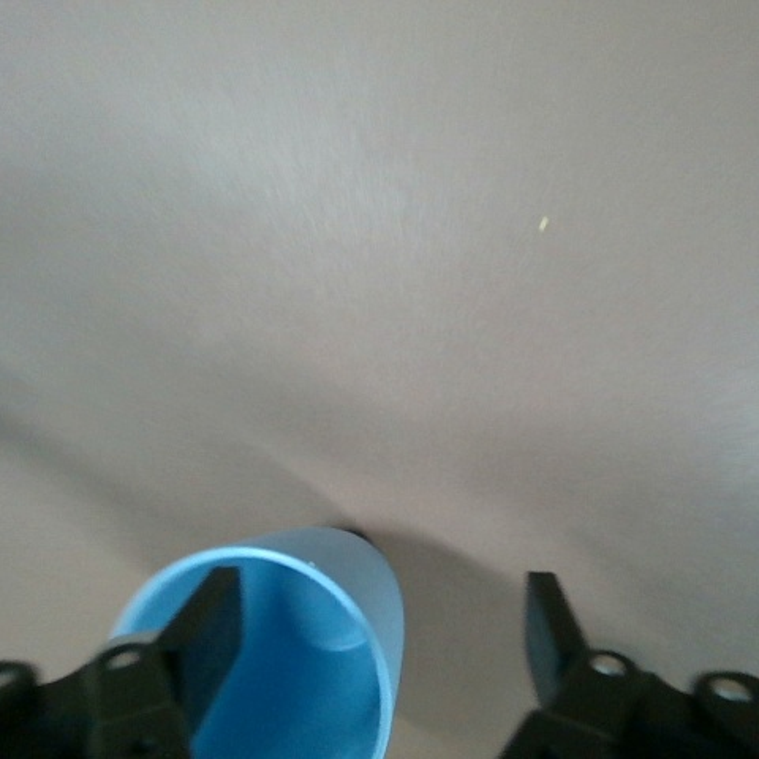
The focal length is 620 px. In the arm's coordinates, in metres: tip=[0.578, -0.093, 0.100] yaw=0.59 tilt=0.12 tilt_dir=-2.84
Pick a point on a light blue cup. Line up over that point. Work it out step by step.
Light blue cup: at (310, 687)
Spot straight below the gripper: (426, 520)
Gap right in the picture ≈ -0.043 m
Gap up in the picture ≈ -0.058 m
Picture right, in the arm's axes = (cos(yaw), sin(yaw)) = (cos(0.59), sin(0.59)) = (0.831, 0.556)
Picture up, in the arm's axes = (-sin(yaw), cos(yaw)) = (-0.556, 0.831)
Move = gap right × picture right + gap up × picture up = -0.043 × (0.831, 0.556) + (-0.058) × (-0.556, 0.831) = (-0.003, -0.072) m
Goal = tip + move = (0.578, -0.093) + (-0.003, -0.072) = (0.575, -0.165) m
Length of the move = √((-0.003)² + (-0.072)²) = 0.072 m
Lined up to begin with (within 0.02 m)? 0.072 ≥ 0.02, so no
